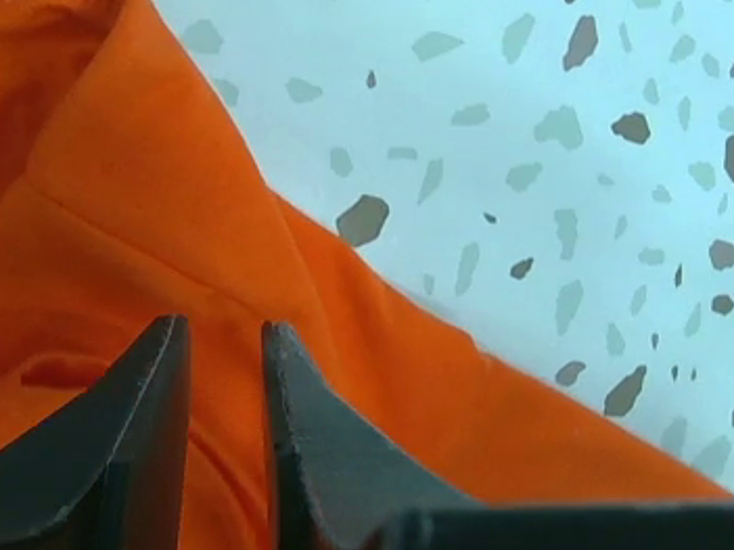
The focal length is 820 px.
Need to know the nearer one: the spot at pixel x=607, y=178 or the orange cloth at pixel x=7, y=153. orange cloth at pixel x=7, y=153
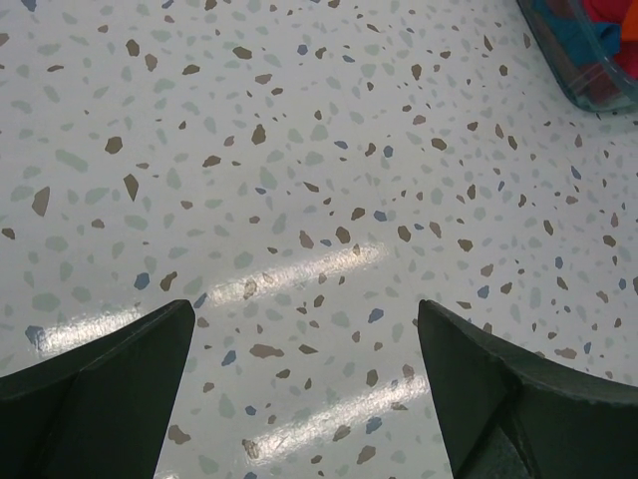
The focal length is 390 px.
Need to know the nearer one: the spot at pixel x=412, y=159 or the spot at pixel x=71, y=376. spot at pixel x=71, y=376
